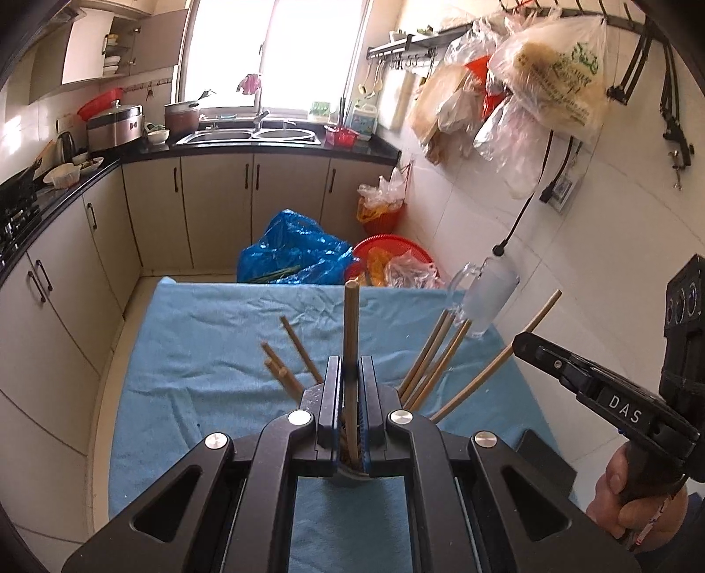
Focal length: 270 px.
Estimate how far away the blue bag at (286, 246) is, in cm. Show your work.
Actual span ≈ 29.2 cm
Endpoints: (250, 246), (351, 248)
Span in pixels = √((351 - 250)² + (248 - 246)²) = 101 px
Depth = focal length × actual span / span in pixels = 270 × 29.2 / 101 = 78.1 cm
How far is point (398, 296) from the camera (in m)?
0.555
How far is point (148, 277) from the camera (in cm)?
133.4
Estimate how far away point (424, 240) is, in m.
1.063
